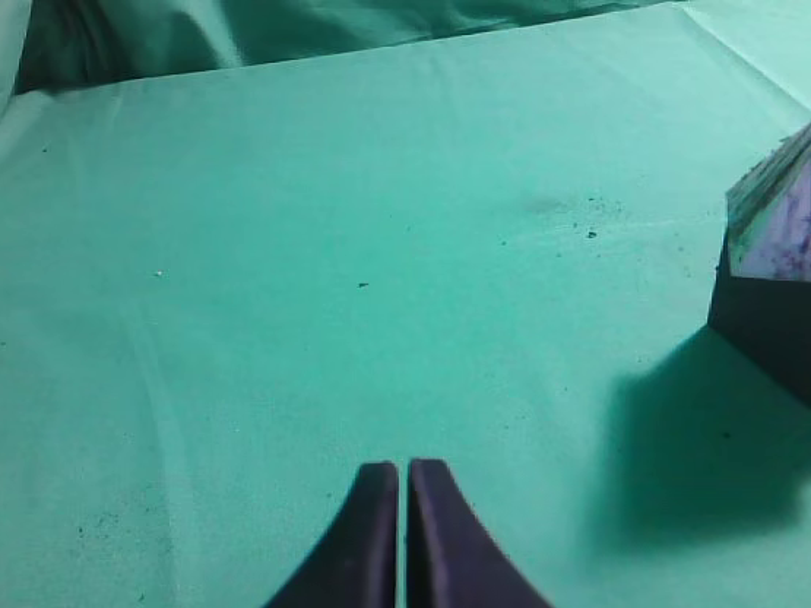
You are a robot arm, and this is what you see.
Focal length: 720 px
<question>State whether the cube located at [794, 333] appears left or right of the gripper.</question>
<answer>right</answer>
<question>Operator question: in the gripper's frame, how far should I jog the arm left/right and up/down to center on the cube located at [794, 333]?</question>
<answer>right by 15.1 centimeters and down by 3.0 centimeters</answer>
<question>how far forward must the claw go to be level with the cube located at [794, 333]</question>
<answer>approx. 15.9 centimeters</answer>
